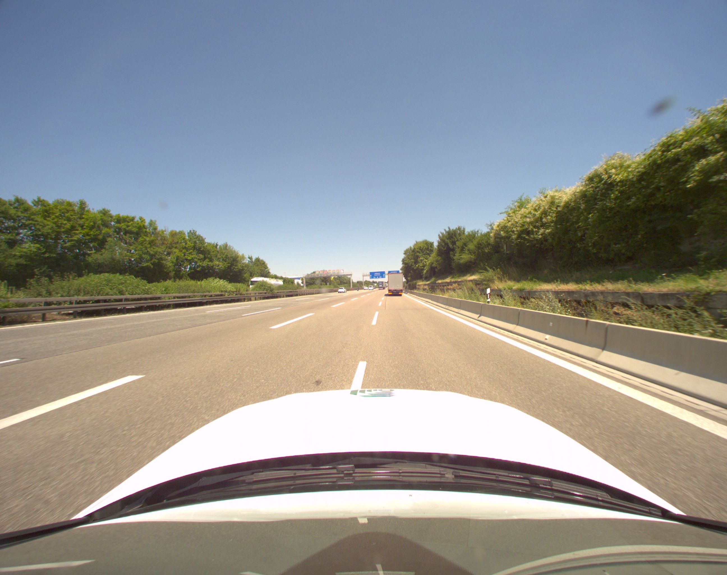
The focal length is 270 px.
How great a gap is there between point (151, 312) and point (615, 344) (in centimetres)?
2333

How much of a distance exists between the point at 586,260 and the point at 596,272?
946 mm

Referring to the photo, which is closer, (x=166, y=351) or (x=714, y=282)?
(x=714, y=282)

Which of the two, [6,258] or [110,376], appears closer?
[110,376]

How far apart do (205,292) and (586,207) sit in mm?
27921

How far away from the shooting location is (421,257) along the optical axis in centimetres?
5641

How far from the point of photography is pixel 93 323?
1247cm

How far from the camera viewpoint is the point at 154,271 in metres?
48.1

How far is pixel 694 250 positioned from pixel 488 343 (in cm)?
505

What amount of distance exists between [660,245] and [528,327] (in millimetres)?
4228

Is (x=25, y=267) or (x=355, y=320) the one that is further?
(x=25, y=267)

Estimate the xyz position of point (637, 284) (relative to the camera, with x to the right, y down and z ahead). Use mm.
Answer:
(6767, -30, 6846)

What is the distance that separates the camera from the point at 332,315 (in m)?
15.5

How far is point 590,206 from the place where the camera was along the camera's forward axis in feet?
30.9

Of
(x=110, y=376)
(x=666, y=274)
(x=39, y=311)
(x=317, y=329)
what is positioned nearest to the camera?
(x=110, y=376)

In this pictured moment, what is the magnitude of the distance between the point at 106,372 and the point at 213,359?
1.76 m

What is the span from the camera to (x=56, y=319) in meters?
14.0

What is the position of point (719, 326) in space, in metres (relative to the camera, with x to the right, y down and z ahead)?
(5.64, 0.64, 4.37)

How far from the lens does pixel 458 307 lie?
16.4 m

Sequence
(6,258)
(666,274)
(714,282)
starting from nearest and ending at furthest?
(714,282)
(666,274)
(6,258)

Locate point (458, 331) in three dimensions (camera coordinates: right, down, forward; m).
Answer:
(3.15, 1.57, 9.53)

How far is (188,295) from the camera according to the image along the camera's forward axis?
2273 centimetres

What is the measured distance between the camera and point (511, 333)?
896 cm
